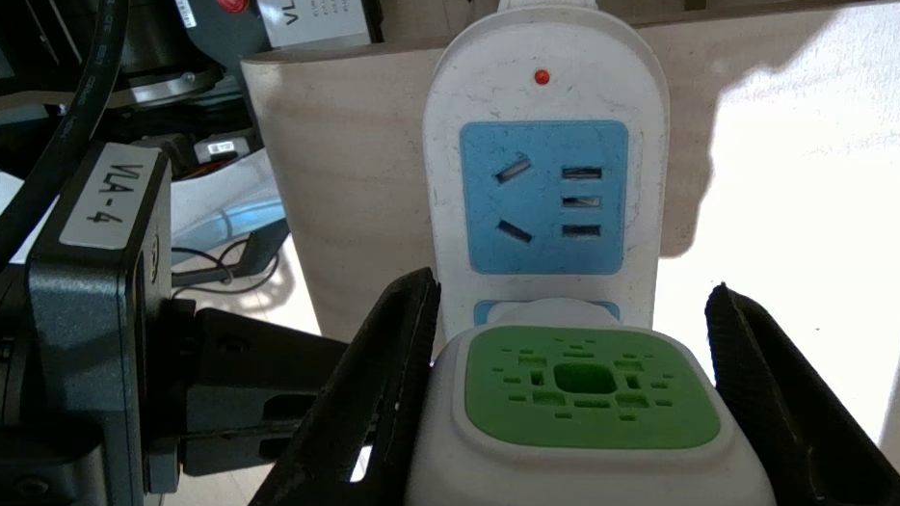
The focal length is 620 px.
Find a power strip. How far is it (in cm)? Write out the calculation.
Location: (546, 108)
Edges: (425, 159), (667, 146)
Size in the image = √((667 − 425)² + (159 − 146)²) = 242 px
Actual size ≈ 4.7 cm
Depth = focal length × actual size ÷ size in the image = 620 × 4.7 ÷ 242 = 12.0 cm
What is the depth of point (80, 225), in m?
0.122
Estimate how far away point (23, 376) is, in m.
0.131
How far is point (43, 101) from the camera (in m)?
0.637
